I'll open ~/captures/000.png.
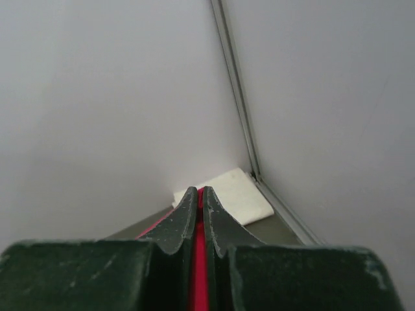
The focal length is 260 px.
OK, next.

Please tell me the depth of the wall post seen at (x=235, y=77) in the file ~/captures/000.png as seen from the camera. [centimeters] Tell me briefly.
Somewhere near 69.3 centimetres.

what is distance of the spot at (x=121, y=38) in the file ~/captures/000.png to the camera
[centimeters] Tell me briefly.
Close to 57.5 centimetres.

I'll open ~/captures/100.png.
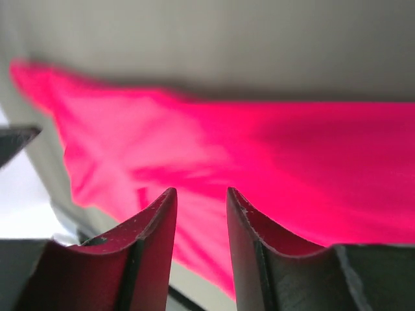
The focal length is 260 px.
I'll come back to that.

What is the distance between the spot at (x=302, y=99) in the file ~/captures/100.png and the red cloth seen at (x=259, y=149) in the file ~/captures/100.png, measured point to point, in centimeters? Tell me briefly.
That's roughly 3.9 centimetres.

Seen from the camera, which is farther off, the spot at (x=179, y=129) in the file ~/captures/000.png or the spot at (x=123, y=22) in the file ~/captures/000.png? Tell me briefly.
It would be the spot at (x=179, y=129) in the file ~/captures/000.png.

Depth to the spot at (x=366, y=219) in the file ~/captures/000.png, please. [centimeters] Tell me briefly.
About 44.0 centimetres from the camera.

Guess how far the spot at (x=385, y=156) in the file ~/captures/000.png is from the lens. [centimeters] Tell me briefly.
33.9 centimetres.

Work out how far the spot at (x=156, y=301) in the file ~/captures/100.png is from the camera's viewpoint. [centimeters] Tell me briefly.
8.5 centimetres or so.

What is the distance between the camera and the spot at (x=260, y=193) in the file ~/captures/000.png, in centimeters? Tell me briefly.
That's 76.3 centimetres.

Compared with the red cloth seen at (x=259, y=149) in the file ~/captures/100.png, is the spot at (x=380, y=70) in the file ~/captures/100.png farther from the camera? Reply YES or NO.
NO

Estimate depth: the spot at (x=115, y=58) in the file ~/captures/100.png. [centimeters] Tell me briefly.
Estimated at 21.4 centimetres.

